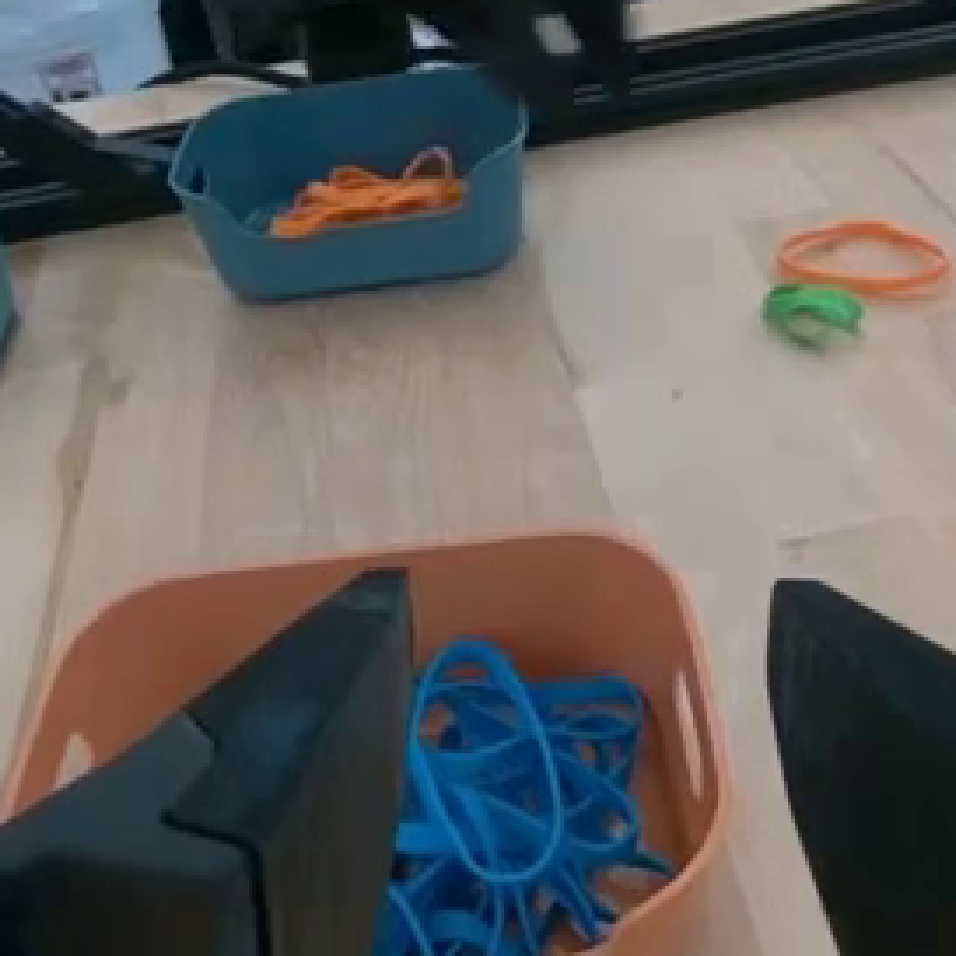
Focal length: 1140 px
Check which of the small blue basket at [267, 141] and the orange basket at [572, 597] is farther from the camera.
small blue basket

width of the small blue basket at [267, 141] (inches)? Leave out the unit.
5.6

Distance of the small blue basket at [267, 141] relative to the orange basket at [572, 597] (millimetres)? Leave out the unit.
337

